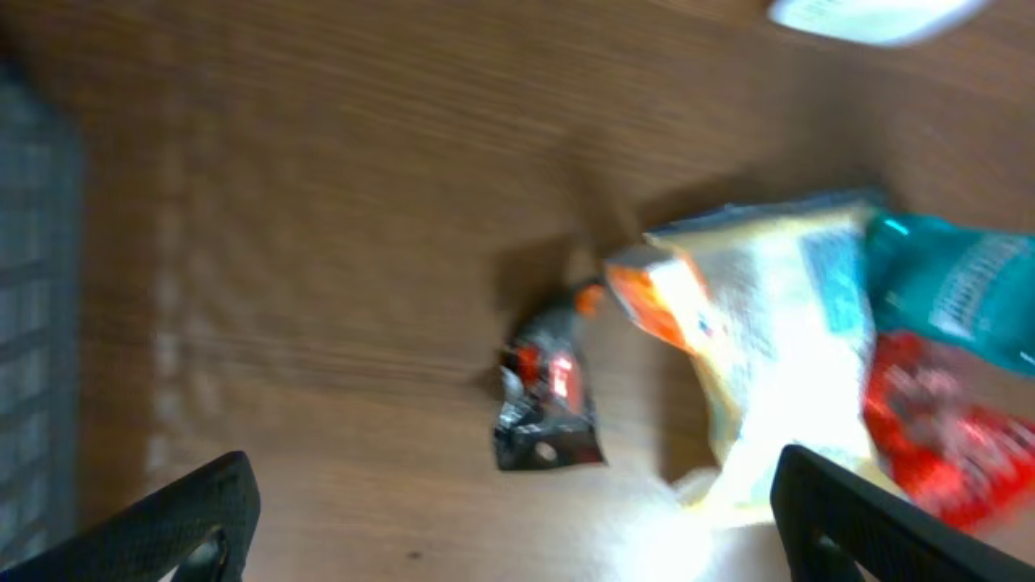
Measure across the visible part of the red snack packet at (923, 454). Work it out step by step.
Actual span ≈ 7.1 cm
Endpoints: (900, 485), (966, 399)
Apparent span = √((966 - 900)² + (485 - 399)²) = 108 px
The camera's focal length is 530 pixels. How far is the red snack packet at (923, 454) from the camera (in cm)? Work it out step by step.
Depth = focal length × actual span / apparent span = 530 × 7.1 / 108 = 34.8 cm
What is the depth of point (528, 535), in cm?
37.7
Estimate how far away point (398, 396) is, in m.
0.35
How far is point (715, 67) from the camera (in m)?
0.33
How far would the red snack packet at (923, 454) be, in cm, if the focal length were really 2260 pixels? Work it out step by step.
Depth = focal length × actual span / apparent span = 2260 × 7.1 / 108 = 148.6 cm
